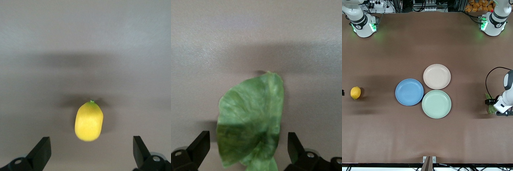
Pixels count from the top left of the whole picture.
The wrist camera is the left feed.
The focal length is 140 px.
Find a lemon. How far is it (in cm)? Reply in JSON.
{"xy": [89, 121], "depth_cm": 27.2}
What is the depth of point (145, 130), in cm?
33.1
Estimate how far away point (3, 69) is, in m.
0.32
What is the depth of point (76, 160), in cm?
36.7
